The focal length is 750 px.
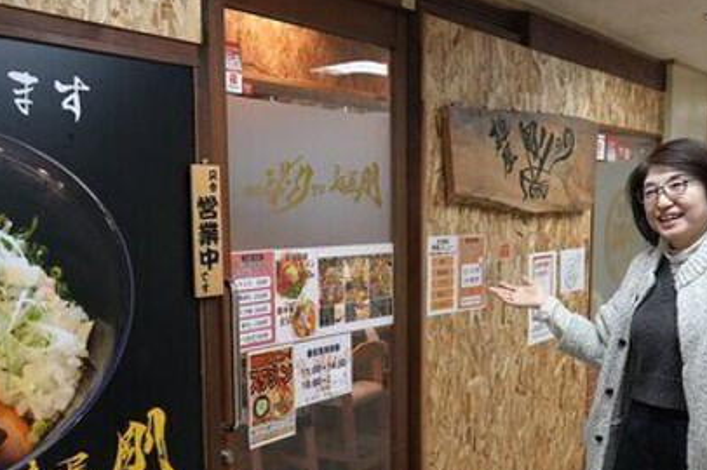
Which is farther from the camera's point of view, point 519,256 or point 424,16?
point 519,256

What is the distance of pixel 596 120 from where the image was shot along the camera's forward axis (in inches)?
182

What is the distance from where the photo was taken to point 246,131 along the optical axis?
2603 millimetres

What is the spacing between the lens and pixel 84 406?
1.97 metres

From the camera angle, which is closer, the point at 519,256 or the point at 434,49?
the point at 434,49

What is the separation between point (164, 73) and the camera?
7.30ft

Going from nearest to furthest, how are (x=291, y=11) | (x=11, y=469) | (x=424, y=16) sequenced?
1. (x=11, y=469)
2. (x=291, y=11)
3. (x=424, y=16)

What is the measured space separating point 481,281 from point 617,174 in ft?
5.79

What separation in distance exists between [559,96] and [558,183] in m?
0.49

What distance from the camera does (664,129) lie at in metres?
5.53

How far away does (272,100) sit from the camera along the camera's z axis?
2719 millimetres

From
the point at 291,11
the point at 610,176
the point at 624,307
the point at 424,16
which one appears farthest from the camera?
the point at 610,176

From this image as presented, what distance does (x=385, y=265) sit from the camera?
3186mm

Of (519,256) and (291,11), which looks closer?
(291,11)

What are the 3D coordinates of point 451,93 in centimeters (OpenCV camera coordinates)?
(42, -61, 341)

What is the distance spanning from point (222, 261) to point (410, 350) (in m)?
1.24

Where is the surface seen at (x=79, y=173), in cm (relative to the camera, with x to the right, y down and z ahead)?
(-74, -16, 200)

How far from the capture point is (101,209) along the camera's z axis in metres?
2.04

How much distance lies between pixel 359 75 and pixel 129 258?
1392 mm

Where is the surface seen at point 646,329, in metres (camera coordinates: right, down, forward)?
(0.81, 0.27, 2.12)

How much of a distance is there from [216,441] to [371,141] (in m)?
1.40

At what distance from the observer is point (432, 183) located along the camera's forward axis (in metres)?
3.32

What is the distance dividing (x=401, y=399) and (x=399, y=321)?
0.35 meters
